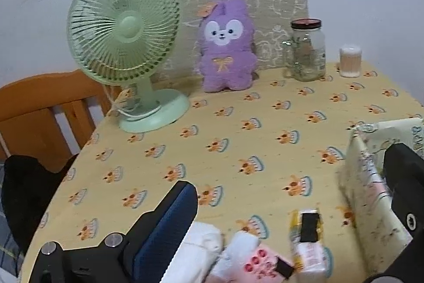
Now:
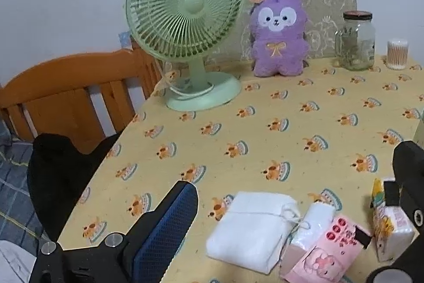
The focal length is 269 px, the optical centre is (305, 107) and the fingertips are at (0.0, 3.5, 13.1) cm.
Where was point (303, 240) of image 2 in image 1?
[222, 271]
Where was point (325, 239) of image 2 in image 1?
[243, 271]
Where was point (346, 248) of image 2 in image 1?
[265, 281]
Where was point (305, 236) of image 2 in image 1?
[224, 266]
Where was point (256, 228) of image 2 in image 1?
[180, 257]
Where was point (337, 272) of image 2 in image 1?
out of view
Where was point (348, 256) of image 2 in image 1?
out of view
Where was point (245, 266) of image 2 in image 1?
out of view
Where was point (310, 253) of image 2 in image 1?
out of view
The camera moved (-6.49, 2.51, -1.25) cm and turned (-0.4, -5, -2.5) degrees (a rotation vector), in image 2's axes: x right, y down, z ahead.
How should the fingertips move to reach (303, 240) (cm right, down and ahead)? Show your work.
Match in image 1: (222, 271)
Lens distortion: too large to triangulate
Depth by eye ≈ 22.9 cm
Right of the camera ≈ -0.2 cm
Down from the camera ≈ 12.4 cm
From the fingertips = (right, down, depth) − fingertips = (-0.2, 12.4, 22.9) − (0.0, 3.5, 13.1) = (-0.2, 8.9, 9.8) cm
Between the fingers? no
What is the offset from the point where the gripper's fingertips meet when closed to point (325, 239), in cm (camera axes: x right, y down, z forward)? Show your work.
Match in image 1: (243, 271)
Lens distortion: too large to triangulate
Depth by eye ≈ 23.0 cm
Right of the camera ≈ 1.9 cm
Down from the camera ≈ 12.3 cm
From the fingertips = (right, down, depth) − fingertips = (1.9, 12.3, 23.0) − (0.0, 3.5, 13.1) = (1.9, 8.8, 9.9) cm
Between the fingers? no
